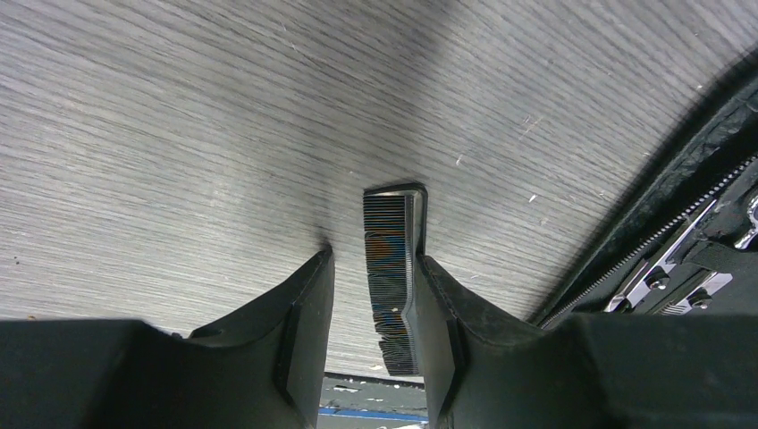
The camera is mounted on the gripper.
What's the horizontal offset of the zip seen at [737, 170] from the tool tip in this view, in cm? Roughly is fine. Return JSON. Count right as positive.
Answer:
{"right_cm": 10}
